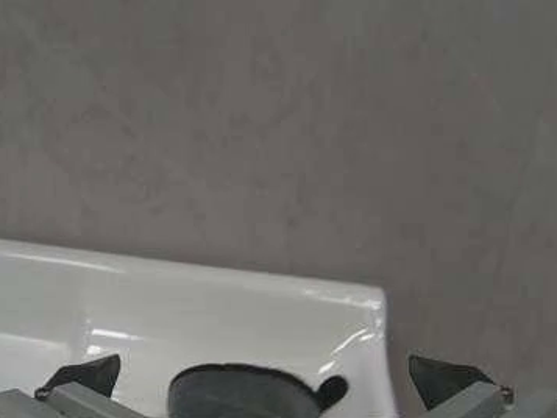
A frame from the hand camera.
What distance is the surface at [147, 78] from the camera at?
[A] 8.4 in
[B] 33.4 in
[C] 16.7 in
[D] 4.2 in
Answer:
C
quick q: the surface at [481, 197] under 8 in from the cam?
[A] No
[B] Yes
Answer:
A
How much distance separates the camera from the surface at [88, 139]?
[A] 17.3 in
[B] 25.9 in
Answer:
A
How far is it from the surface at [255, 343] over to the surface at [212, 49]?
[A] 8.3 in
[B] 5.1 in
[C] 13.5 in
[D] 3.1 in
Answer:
A
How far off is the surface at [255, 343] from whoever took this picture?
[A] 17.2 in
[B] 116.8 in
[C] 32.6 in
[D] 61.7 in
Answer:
A
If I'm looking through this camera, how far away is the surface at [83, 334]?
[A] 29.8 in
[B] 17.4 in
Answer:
B
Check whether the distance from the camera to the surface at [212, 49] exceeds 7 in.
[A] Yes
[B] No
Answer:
A
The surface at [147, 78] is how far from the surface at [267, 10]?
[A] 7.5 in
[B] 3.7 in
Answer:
B
